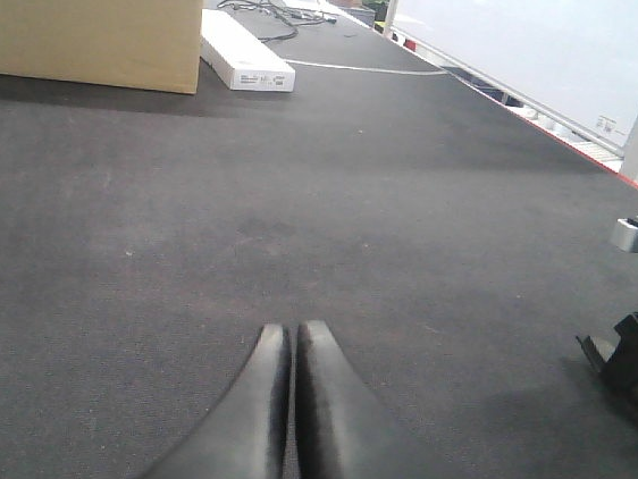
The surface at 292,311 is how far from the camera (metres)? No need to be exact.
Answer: It's about 0.55 metres away.
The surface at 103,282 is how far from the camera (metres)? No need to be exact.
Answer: It's about 0.53 metres away.
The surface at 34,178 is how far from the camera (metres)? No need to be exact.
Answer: It's about 0.67 metres away.
